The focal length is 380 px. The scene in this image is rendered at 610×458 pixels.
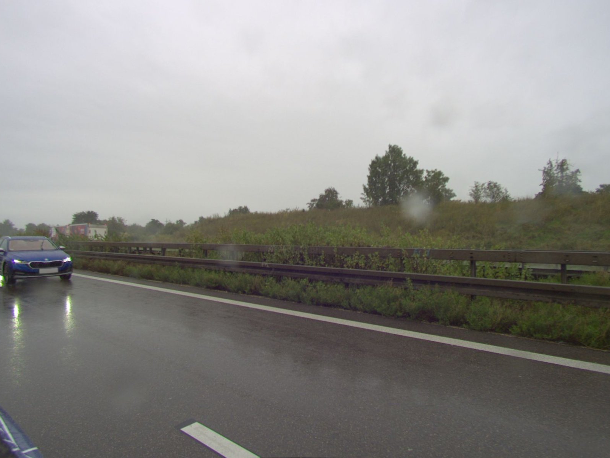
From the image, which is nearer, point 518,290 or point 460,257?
point 518,290

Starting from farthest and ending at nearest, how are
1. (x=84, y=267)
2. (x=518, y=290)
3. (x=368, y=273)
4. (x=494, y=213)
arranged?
(x=494, y=213) > (x=84, y=267) > (x=368, y=273) > (x=518, y=290)

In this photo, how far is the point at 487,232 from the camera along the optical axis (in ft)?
102

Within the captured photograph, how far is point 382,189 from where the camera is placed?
56.4 meters

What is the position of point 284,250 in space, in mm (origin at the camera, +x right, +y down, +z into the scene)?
(-484, 484, 8906)

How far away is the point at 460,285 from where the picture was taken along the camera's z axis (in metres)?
6.38

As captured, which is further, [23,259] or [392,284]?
[23,259]

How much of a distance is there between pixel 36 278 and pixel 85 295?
4.02 m

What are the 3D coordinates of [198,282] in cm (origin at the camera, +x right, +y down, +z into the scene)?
(-297, 146, 1059)

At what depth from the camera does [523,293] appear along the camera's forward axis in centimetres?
576

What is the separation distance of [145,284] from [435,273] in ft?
31.2

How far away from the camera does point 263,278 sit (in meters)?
9.43

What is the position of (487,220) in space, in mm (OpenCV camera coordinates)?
(15574, -715, 32621)

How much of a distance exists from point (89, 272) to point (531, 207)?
3290 cm

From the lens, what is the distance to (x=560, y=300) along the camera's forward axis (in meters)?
5.46

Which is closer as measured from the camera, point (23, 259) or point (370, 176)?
point (23, 259)

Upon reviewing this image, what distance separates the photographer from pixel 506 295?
5951 millimetres

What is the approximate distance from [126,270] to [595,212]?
31.4 metres

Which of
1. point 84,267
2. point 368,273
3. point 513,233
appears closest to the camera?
point 368,273

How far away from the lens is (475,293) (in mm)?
6300

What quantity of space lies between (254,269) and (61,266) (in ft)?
23.8

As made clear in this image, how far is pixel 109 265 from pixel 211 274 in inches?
253

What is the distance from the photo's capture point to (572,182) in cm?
5381
